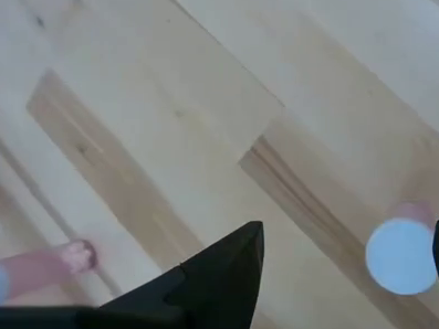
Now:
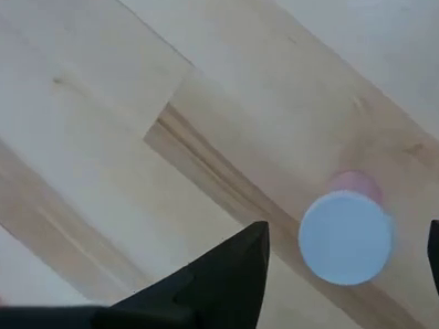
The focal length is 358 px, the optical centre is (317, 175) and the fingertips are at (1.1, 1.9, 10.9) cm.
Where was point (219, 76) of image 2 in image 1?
[305, 116]
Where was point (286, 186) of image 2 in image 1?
[354, 211]
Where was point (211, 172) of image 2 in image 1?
[292, 196]
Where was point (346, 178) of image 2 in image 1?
[406, 208]
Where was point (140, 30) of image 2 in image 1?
[244, 76]
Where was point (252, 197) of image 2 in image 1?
[324, 218]
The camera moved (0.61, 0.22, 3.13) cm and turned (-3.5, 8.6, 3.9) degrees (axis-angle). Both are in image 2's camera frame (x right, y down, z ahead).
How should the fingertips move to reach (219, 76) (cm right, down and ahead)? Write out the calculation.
Match in image 1: (305, 116)
Lens distortion: small
Corrected for the turn = (305, 116) rotated by (3.5, -8.6, -3.9) degrees = (245, 95)
Disparity in x = 245 − 219 = 26 px
Pixels from centre = 245 − 317 = -72 px
Depth = (focal length × move right − pixels from centre × move ahead) / disparity = (358 × 0.61 − (-72) × 3.13) / 26 = (218.38 − (-225.36)) / 26 = 443.74 / 26 = 17.1 cm
Right of the camera = (x − centre x) × depth / focal length = (219 − 317) × 17.1 / 358 = -4.7 cm
Down from the camera = (y − centre y) × depth / focal length = (76 − 175) × 17.1 / 358 = -4.7 cm
Offset = (right, down, depth) − fingertips = (-4.7, -4.7, 17.1) − (1.1, 1.9, 10.9) = (-5.8, -6.6, 6.2) cm
Between the fingers? no
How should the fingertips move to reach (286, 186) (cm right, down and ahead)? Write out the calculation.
Match in image 1: (354, 211)
Lens distortion: small
Corrected for the turn = (354, 211) rotated by (3.5, -8.6, -3.9) degrees = (302, 188)
Disparity in x = 302 − 286 = 16 px
Pixels from centre = 302 − 317 = -15 px
Depth = (focal length × move right − pixels from centre × move ahead) / disparity = (358 × 0.61 − (-15) × 3.13) / 16 = (218.38 − (-46.95)) / 16 = 265.33 / 16 = 16.6 cm
Right of the camera = (x − centre x) × depth / focal length = (286 − 317) × 16.6 / 358 = -1.4 cm
Down from the camera = (y − centre y) × depth / focal length = (186 − 175) × 16.6 / 358 = 0.5 cm
Offset = (right, down, depth) − fingertips = (-1.4, 0.5, 16.6) − (1.1, 1.9, 10.9) = (-2.5, -1.4, 5.7) cm
Between the fingers? no
